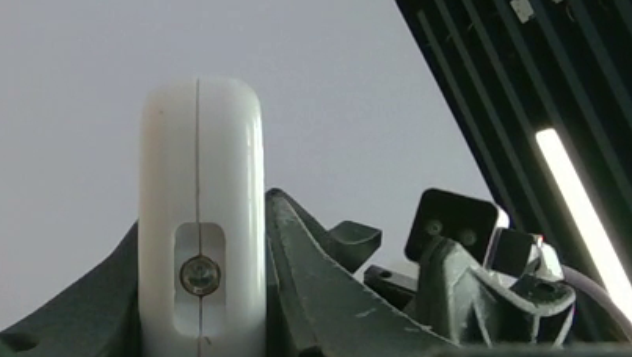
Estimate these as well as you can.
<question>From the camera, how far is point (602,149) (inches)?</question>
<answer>92.2 inches</answer>
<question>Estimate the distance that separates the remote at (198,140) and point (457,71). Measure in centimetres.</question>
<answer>287.4 centimetres</answer>
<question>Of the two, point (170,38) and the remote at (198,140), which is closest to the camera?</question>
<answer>the remote at (198,140)</answer>
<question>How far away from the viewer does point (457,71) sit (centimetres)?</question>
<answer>286.7 centimetres</answer>
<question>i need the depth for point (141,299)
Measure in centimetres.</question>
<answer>8.9 centimetres</answer>
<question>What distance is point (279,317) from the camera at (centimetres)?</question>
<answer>10.0 centimetres</answer>
